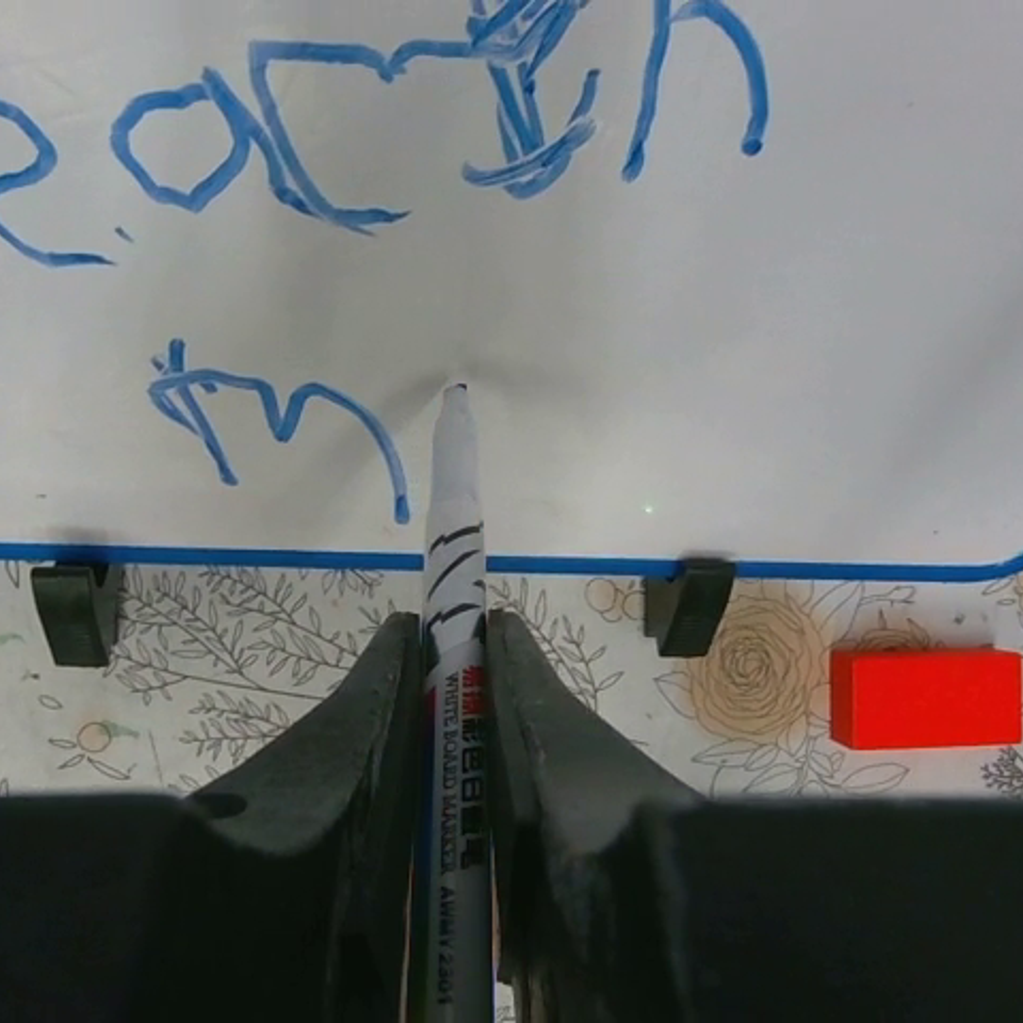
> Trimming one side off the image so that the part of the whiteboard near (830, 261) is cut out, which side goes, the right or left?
right
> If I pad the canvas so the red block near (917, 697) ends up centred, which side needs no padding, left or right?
left
